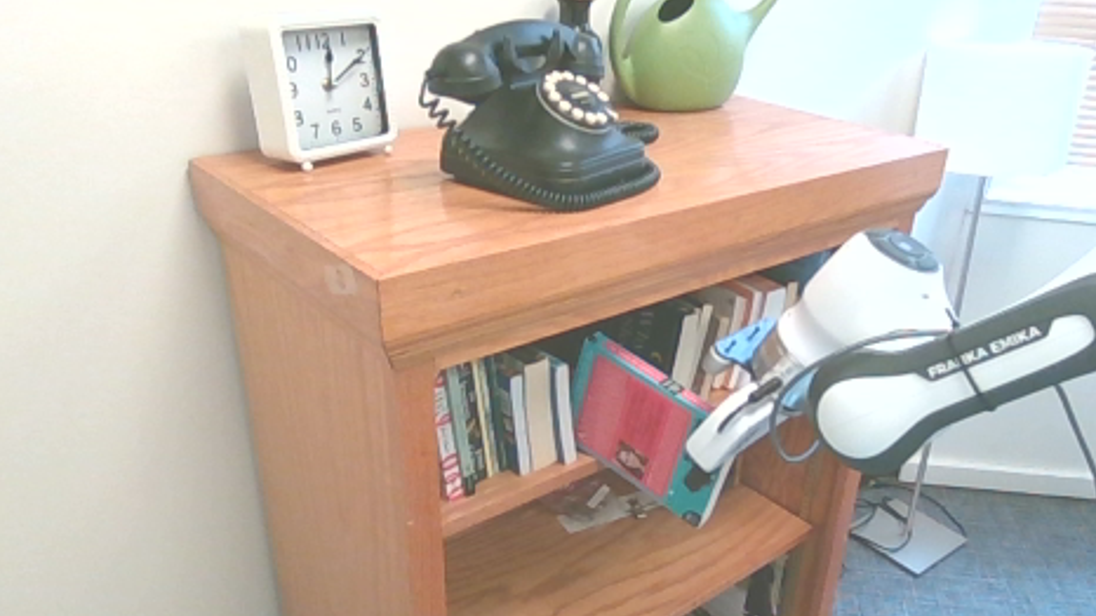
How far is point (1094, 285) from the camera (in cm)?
62.2
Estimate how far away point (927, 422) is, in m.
0.70
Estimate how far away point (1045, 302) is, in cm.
63.9
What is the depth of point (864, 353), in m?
0.73
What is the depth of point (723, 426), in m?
0.84
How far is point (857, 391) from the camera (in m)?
0.72
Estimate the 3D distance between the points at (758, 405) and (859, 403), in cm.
15.1
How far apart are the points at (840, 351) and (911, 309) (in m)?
0.07
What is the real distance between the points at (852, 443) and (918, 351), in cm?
8.6
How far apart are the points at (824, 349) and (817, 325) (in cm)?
2.3
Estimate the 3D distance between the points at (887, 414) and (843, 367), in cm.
5.1
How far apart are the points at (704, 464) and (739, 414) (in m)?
0.06
